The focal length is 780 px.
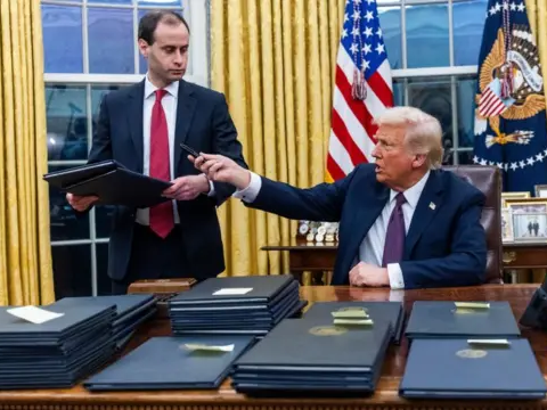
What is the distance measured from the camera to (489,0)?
3.94 meters

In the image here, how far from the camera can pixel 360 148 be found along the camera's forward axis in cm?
397

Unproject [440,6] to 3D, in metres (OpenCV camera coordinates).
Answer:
(0.94, -1.12, 4.33)

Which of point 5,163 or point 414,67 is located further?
point 414,67

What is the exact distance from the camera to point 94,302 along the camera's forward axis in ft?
5.12

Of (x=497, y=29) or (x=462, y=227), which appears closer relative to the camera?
(x=462, y=227)

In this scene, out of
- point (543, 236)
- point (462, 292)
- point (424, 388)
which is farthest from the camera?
point (543, 236)

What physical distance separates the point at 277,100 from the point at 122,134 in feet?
5.24

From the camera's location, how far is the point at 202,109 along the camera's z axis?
8.52ft

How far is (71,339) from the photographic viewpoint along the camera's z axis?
122 cm

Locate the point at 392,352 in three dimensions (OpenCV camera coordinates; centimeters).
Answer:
(20, 25, 131)

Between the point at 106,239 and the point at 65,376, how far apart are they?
3014mm

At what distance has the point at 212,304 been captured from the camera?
1452 mm

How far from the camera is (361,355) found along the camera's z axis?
1127 millimetres

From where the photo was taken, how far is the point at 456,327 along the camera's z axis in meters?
1.38

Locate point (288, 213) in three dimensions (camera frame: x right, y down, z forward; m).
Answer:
(0.05, 0.03, 2.48)

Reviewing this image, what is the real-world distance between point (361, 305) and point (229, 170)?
777mm

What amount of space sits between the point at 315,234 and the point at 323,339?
260 centimetres

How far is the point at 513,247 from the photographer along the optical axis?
3.46 metres

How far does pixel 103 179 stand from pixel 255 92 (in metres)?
2.07

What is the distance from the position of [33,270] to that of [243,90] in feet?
4.48

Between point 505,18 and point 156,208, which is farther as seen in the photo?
point 505,18

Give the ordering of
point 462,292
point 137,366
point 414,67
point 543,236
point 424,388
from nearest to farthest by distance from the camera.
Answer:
point 424,388
point 137,366
point 462,292
point 543,236
point 414,67
